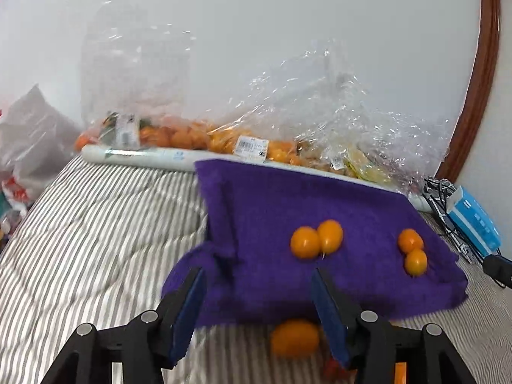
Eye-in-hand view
How wide should I open the fingers to get around the smooth orange fruit @ (305, 240)? Answer: ~3.1 centimeters
Can you tell me whether the purple towel or the smooth orange fruit @ (305, 240) is closer to the camera? Answer: the smooth orange fruit
